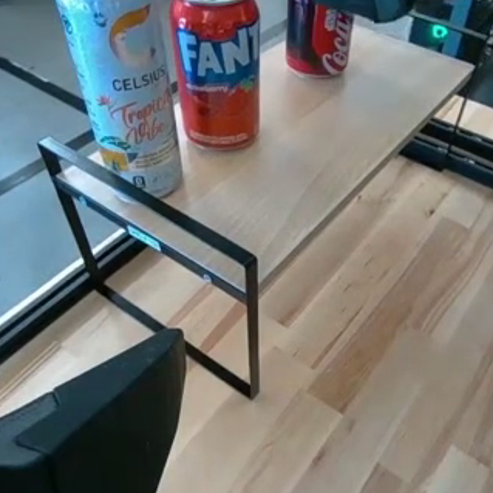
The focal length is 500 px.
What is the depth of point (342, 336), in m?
0.488
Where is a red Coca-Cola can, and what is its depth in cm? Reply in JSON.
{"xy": [319, 25], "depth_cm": 48.1}
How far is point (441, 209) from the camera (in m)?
0.620
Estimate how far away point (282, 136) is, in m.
0.445
